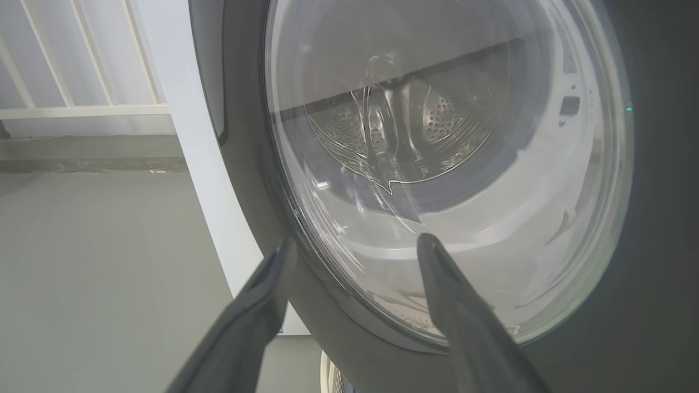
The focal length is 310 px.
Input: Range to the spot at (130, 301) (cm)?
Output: Depth: 67.4 cm.
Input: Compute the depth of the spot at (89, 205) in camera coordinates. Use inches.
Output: Close to 38.4 in.
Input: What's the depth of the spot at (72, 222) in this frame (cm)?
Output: 90.0 cm or so.
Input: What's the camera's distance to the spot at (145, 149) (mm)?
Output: 1138 mm.
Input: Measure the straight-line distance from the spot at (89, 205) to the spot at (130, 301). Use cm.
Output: That's roughly 49.6 cm.
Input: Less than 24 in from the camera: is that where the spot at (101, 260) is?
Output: no
